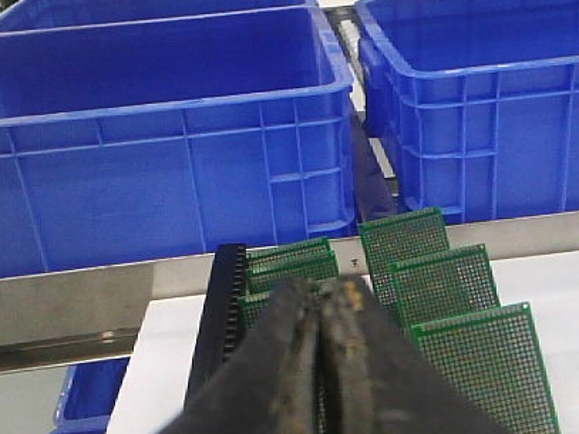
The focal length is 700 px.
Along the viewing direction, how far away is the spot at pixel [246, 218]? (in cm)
62 cm
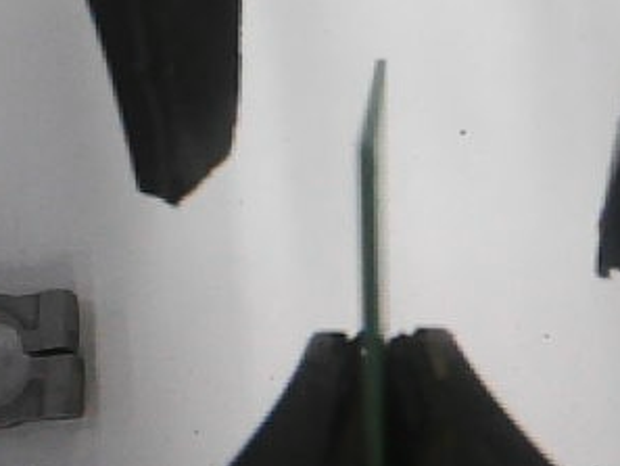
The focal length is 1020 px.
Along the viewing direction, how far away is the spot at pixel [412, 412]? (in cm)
11 cm
